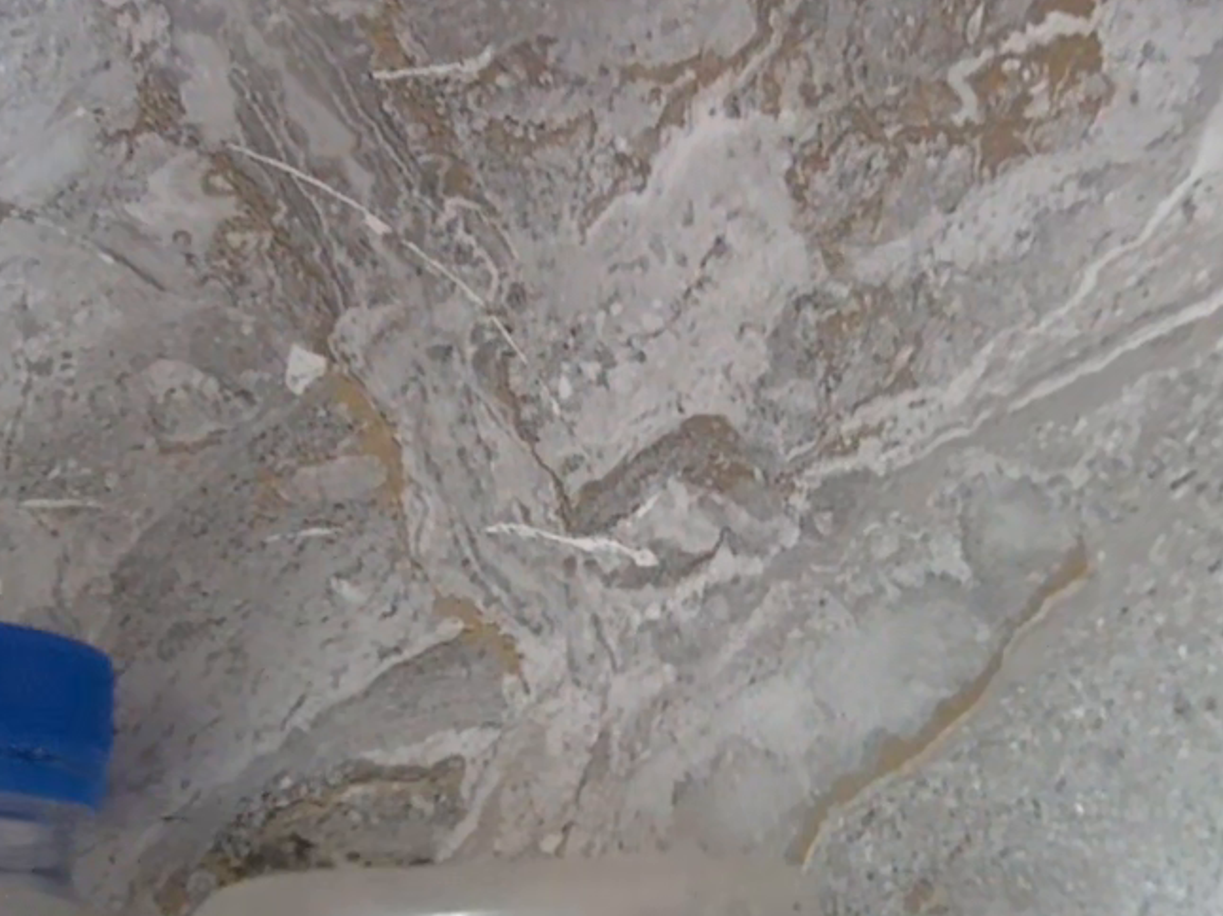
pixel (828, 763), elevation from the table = 0 mm
